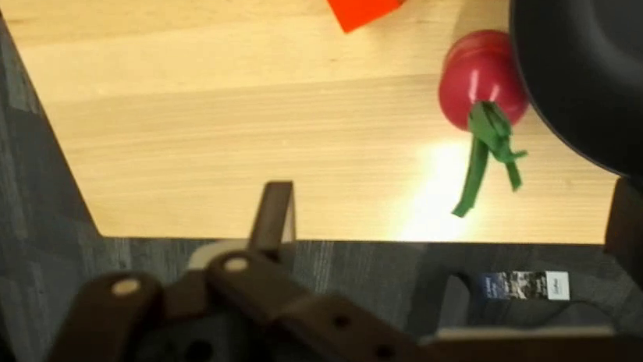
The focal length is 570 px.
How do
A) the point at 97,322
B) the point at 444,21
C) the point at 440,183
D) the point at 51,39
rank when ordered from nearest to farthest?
the point at 97,322 → the point at 444,21 → the point at 440,183 → the point at 51,39

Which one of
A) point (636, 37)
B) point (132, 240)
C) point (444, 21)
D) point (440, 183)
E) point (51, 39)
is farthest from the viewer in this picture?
point (132, 240)

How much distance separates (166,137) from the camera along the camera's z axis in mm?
445

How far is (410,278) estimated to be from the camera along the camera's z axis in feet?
5.034

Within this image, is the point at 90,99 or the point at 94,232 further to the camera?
the point at 94,232

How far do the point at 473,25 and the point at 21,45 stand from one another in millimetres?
331

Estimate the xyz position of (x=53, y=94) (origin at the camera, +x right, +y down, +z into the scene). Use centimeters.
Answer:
(-20.5, -6.7, 45.8)

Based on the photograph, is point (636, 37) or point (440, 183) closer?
point (636, 37)

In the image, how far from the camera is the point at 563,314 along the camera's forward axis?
139.6 centimetres

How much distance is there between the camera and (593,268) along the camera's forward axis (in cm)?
132.8

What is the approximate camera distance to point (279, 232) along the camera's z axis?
12.8 cm

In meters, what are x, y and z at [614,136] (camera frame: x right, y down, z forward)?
(0.153, -0.023, 0.288)

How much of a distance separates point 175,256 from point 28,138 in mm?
550

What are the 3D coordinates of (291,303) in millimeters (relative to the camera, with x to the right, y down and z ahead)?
(-5, 20, 96)

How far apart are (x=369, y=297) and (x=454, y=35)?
135.4 centimetres

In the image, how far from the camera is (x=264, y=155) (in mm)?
424

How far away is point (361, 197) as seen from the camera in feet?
1.361

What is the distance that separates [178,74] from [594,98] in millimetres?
274

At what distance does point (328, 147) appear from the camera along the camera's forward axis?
402 mm

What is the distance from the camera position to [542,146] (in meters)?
0.351

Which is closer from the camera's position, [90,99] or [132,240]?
[90,99]

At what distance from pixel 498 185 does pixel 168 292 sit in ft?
0.988

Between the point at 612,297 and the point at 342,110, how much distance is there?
123.9 centimetres
